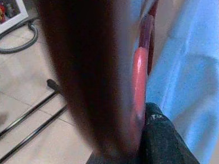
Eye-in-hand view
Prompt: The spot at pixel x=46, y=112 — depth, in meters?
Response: 1.158 m

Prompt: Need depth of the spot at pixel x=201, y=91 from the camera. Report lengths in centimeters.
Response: 12.3 cm

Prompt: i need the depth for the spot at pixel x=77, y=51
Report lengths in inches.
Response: 2.6 in

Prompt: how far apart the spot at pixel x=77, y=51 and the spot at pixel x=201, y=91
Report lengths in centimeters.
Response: 8.4 cm

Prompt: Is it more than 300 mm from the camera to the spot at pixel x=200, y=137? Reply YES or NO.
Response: NO

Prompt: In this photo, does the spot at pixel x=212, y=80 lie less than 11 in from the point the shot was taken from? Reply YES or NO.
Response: YES

